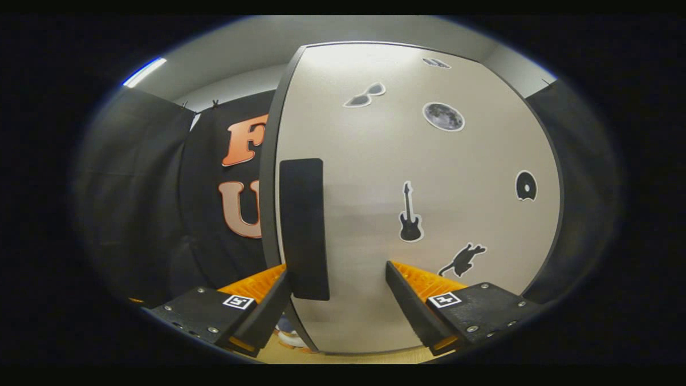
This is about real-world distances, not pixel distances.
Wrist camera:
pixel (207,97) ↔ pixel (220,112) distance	0.310 m
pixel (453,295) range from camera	0.067 m
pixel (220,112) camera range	0.867 m
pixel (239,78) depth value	0.999 m
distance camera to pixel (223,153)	0.727 m
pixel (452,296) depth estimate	0.066 m
